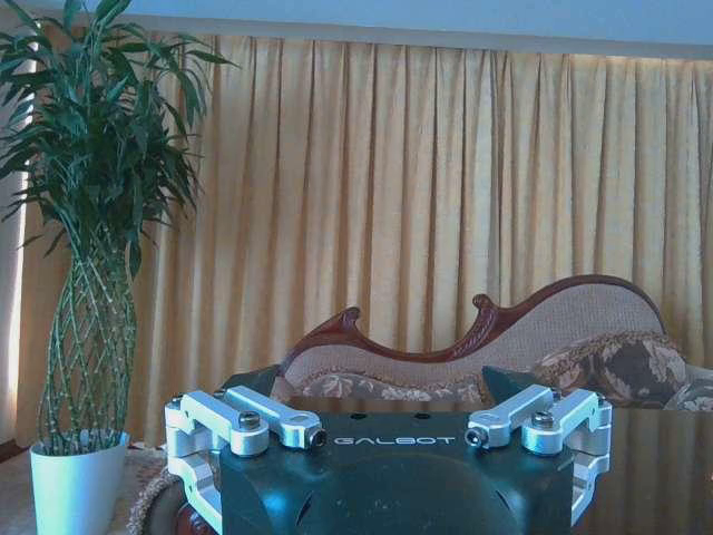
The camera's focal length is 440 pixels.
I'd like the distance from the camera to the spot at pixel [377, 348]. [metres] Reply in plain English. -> The distance between the lens and the spot at pixel [377, 348] is 1.832 m.
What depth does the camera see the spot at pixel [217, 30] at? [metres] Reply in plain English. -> The camera is separated from the spot at pixel [217, 30] by 2.373 m.
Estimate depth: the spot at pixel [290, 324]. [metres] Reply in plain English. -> Measured from the camera, the spot at pixel [290, 324] is 2.377 m away.
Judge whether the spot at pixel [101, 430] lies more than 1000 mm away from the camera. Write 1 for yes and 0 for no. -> 1
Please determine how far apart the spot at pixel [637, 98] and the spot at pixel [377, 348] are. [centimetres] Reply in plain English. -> The spot at pixel [637, 98] and the spot at pixel [377, 348] are 211.2 cm apart.
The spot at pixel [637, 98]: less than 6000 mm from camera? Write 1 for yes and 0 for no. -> 1
